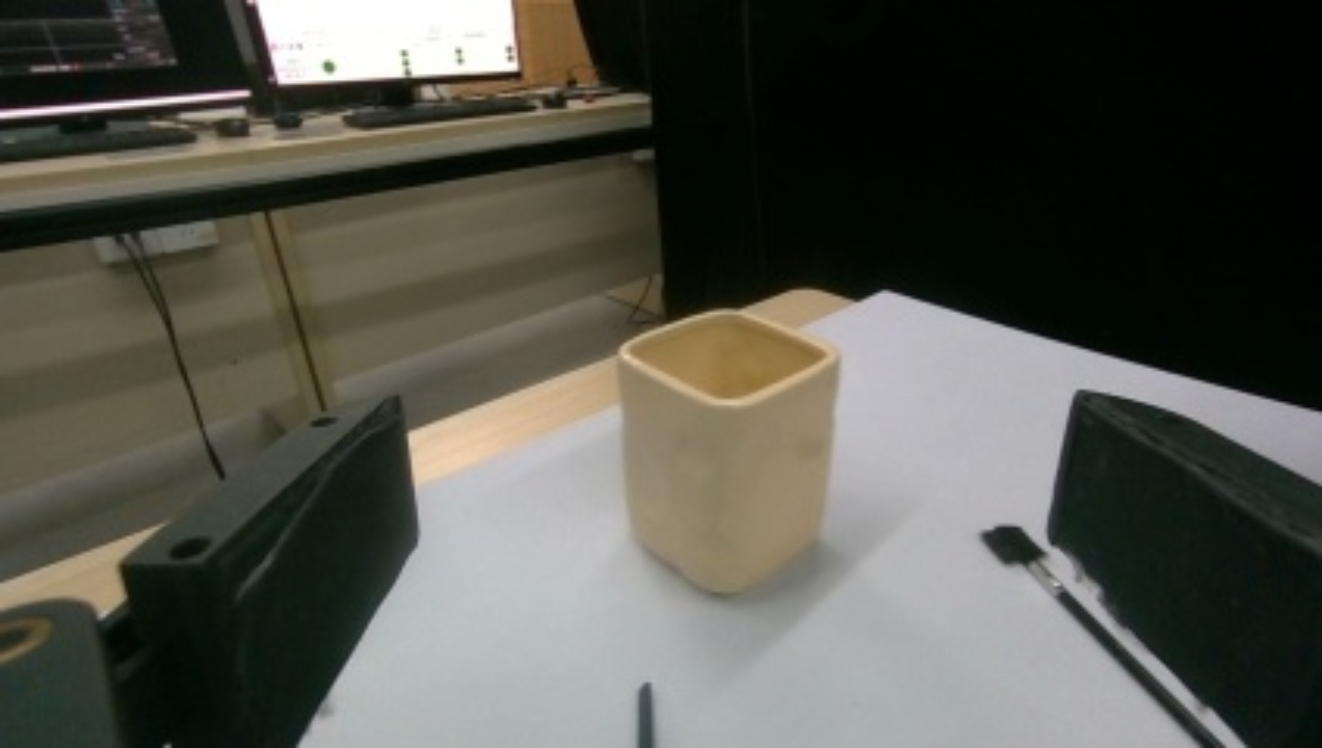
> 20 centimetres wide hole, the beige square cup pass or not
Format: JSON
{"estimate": true}
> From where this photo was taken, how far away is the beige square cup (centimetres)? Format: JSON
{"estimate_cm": 36.8}
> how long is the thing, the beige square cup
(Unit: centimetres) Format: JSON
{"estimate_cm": 13.9}
